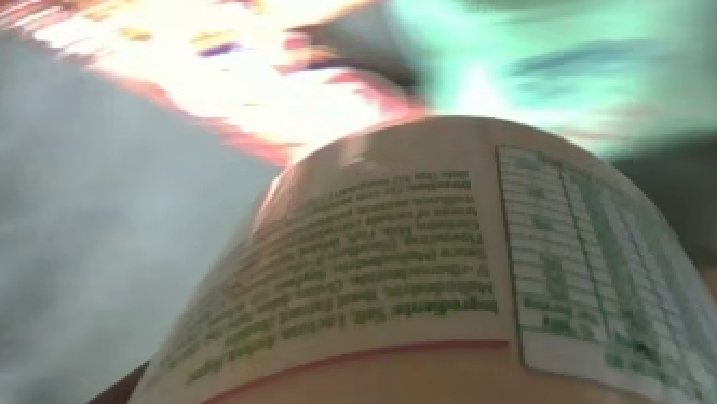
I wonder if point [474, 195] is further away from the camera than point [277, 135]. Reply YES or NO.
NO

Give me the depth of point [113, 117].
Approximately 257 mm

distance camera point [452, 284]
Approximately 61 mm

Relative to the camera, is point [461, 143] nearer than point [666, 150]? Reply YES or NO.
YES

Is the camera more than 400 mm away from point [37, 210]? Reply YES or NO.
NO

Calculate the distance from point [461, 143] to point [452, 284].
Approximately 23 mm

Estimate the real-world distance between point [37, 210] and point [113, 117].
Approximately 43 mm

